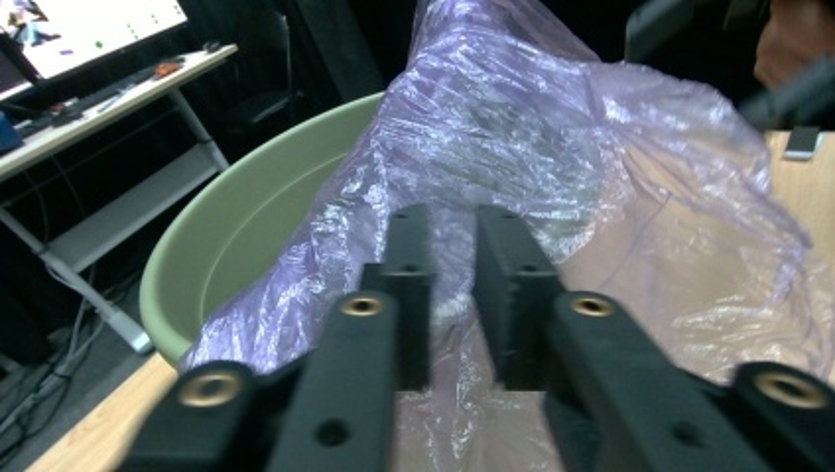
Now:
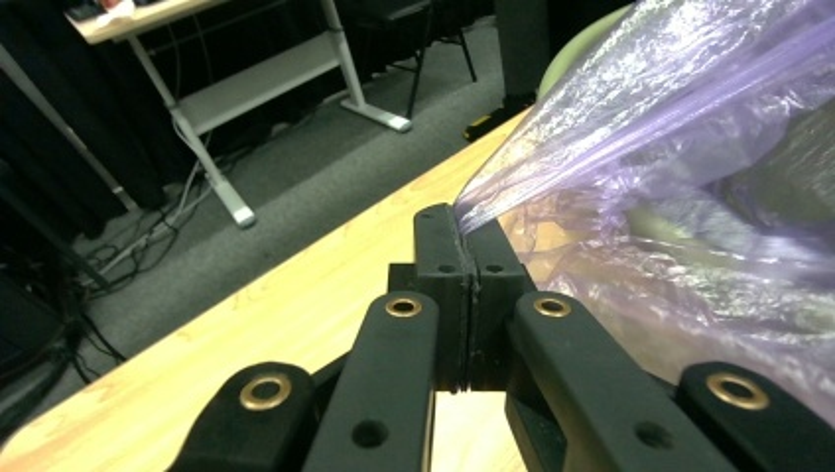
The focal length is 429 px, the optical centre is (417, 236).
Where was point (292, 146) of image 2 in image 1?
hidden
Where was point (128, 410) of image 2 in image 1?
out of view
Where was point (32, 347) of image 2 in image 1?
out of view
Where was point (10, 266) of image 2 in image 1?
out of view
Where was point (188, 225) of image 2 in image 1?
[81, 368]
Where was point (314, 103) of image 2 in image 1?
hidden
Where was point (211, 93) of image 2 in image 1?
[86, 228]
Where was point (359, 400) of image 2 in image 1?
on the gripper
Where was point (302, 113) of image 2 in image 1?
hidden
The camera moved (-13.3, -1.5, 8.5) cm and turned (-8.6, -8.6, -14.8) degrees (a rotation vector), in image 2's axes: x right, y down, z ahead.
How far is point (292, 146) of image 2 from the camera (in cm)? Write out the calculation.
In image 1: hidden, so can't triangulate
Estimated depth ≈ 197.9 cm
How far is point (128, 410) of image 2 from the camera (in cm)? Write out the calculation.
In image 1: out of view, so can't triangulate
Estimated depth ≈ 32.6 cm
